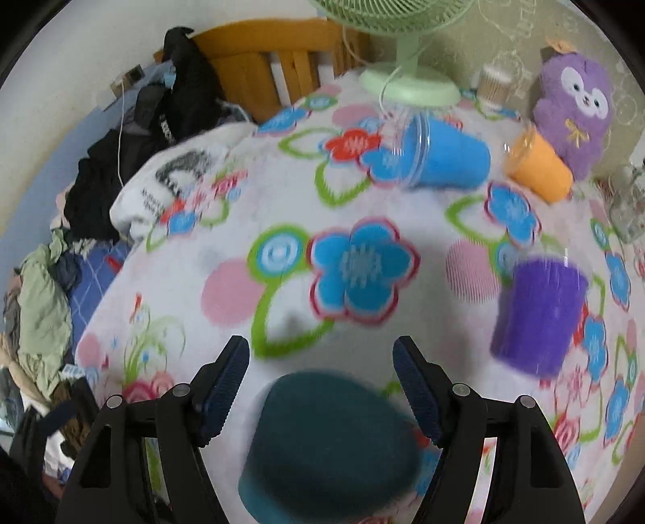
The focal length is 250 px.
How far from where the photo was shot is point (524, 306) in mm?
122

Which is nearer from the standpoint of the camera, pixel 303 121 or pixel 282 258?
pixel 282 258

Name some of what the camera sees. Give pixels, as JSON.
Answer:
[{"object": "purple cup", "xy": [538, 312]}]

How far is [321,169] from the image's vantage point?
9.35 inches

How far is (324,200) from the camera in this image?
221 millimetres

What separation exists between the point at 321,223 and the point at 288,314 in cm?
8.3

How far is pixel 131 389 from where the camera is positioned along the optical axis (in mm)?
167

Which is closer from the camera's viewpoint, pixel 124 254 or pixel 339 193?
pixel 339 193

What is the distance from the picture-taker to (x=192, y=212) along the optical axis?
238mm

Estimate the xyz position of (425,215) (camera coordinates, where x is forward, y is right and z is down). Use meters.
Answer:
(0.202, 0.093, -0.054)

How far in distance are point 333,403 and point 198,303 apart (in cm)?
13.7

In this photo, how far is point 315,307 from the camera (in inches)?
7.17

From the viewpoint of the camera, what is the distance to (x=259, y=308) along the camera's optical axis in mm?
187

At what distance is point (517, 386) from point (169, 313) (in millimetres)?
301

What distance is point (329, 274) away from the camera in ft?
0.627

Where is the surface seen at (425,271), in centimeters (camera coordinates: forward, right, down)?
(18.2, 8.2, -0.4)

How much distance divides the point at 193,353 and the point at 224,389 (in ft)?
0.394

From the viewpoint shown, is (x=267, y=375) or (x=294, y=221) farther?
(x=294, y=221)
